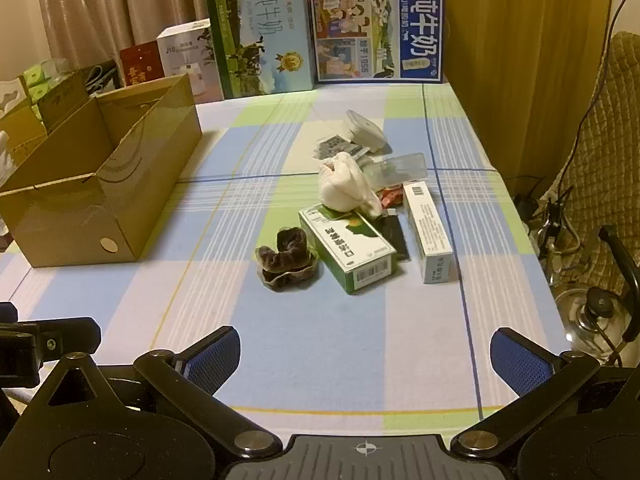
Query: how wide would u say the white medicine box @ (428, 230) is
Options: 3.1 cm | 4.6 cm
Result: 3.1 cm
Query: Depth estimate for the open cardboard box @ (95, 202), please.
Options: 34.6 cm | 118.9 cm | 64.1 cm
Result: 34.6 cm
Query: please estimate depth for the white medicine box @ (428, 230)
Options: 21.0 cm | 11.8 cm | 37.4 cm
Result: 37.4 cm
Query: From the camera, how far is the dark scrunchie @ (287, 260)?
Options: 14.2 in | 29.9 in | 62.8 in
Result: 14.2 in
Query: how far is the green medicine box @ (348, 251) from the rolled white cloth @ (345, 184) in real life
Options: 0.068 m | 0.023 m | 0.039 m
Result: 0.068 m
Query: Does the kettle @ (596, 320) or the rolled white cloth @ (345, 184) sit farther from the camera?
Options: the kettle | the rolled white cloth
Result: the kettle
